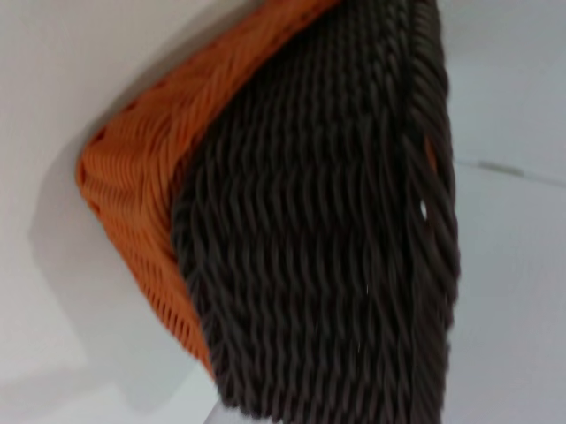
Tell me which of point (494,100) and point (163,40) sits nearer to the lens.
point (163,40)
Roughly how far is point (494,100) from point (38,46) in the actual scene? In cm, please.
58 cm
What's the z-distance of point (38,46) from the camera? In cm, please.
25 cm
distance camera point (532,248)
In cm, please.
60 cm
